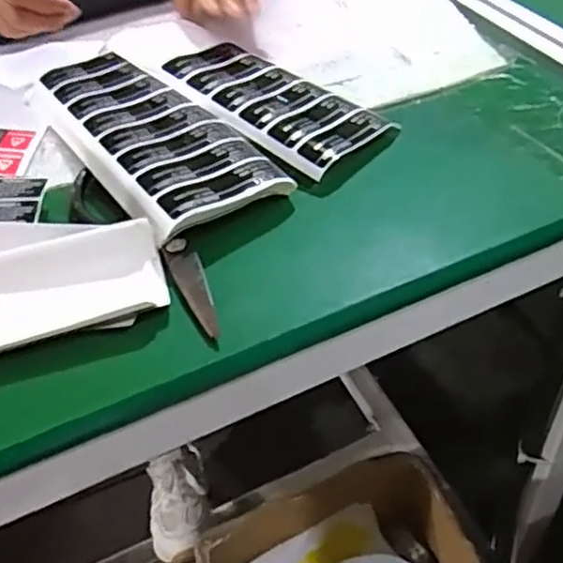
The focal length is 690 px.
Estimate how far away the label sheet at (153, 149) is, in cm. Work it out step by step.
Edges: (39, 79), (296, 187)
True span ~ 19.7 cm
Span in pixels = sqrt((296 - 39)**2 + (187 - 79)**2) = 279 px
Depth = focal length * true span / span in pixels = 690 * 19.7 / 279 = 48.7 cm
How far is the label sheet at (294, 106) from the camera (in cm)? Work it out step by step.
Edges: (166, 61), (367, 161)
True span ~ 16.6 cm
Span in pixels = sqrt((367 - 166)**2 + (161 - 61)**2) = 225 px
Depth = focal length * true span / span in pixels = 690 * 16.6 / 225 = 50.9 cm
